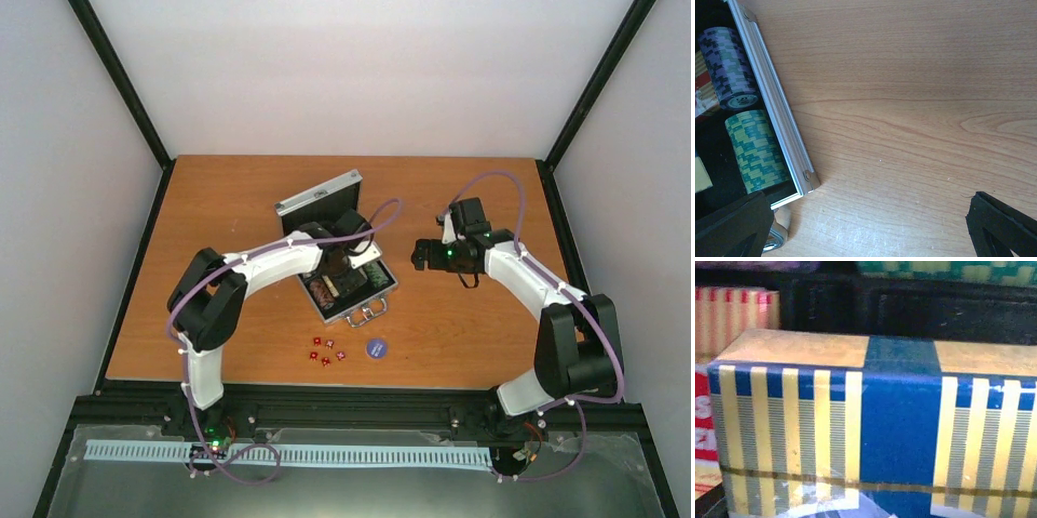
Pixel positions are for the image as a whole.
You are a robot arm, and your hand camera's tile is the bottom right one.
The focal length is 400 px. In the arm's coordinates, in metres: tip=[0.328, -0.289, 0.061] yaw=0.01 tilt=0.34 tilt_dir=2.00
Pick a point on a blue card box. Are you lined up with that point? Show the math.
Blue card box: pixel (907, 433)
Where the gripper would land: (895, 496)
Offset right in the picture ≈ 0.005 m
Offset up in the picture ≈ 0.024 m
Picture right, in the arm's axes = (cos(yaw), sin(yaw)) = (cos(0.01), sin(0.01)) = (1.000, 0.010)
Picture up, in the arm's axes = (-sin(yaw), cos(yaw)) = (-0.010, 1.000)
Move = offset right × picture right + offset up × picture up = 0.005 × (1.000, 0.010) + 0.024 × (-0.010, 1.000) = (0.005, 0.024) m
Target = tip + move = (0.328, -0.289) + (0.005, 0.024) = (0.333, -0.265) m
Length of the move = √(0.005² + 0.024²) = 0.025 m
Lined up (within 0.02 m)? 0.025 ≥ 0.02, so no
